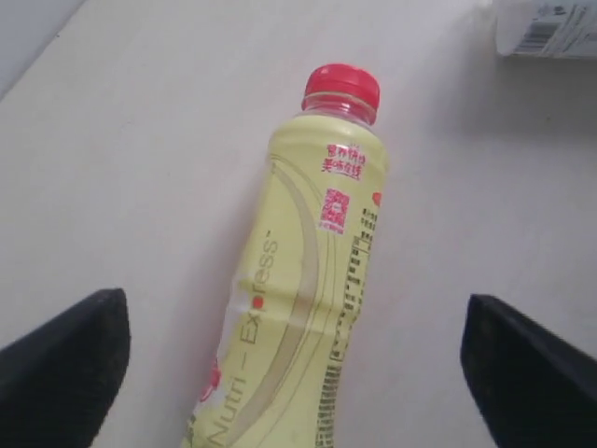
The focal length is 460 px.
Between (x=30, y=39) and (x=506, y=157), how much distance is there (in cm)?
30.7

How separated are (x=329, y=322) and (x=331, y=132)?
8.4 centimetres

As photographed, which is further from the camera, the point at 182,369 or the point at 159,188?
the point at 159,188

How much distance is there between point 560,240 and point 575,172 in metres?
0.04

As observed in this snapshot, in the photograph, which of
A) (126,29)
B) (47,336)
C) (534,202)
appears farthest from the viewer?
(126,29)

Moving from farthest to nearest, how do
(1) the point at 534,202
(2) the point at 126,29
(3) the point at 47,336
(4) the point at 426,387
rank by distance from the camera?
(2) the point at 126,29 → (1) the point at 534,202 → (4) the point at 426,387 → (3) the point at 47,336

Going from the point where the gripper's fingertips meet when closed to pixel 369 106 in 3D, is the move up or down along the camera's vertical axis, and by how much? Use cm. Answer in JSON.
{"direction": "up", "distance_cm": 8.1}

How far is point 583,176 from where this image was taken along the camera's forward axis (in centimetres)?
25.8

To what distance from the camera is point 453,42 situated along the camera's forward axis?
0.29 m

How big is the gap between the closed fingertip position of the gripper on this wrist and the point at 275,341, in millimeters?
73

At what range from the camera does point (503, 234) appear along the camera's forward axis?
0.25m

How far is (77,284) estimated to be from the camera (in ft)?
0.86

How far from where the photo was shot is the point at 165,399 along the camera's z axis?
0.790 ft

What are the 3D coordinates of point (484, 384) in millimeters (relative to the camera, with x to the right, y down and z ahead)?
(44, 42, 108)

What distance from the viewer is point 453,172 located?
0.870 feet

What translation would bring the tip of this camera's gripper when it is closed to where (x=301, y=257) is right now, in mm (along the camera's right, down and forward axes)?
(0, -9, 76)

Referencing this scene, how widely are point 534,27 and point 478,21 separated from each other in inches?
2.23

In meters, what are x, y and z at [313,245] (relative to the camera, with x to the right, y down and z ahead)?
(0.007, 0.018, 0.197)

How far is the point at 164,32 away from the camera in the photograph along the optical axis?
31.2cm

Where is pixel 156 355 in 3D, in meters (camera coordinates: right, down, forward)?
(-0.075, 0.082, 0.248)

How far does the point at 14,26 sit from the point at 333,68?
20.4 centimetres

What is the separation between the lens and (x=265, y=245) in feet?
0.66

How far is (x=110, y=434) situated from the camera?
0.24 m

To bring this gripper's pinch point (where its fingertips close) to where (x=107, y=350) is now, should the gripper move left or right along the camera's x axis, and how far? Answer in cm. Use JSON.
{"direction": "left", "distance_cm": 4.5}

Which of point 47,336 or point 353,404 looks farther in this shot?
point 353,404

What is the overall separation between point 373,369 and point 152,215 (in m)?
0.15

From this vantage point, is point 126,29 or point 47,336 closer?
point 47,336
